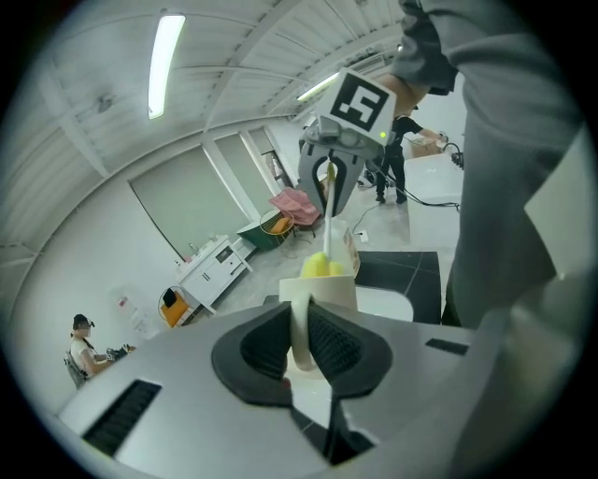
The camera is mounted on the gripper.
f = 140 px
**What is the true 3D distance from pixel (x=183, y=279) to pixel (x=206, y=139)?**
Best guess: 2.64 metres.

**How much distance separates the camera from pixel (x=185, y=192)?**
Estimated at 2.11 metres.

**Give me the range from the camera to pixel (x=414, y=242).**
Roughly 1.28 metres.

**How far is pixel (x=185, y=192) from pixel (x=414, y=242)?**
Just about 3.53 metres.

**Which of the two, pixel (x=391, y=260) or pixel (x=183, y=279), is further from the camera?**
Pixel (x=183, y=279) is the more distant one.

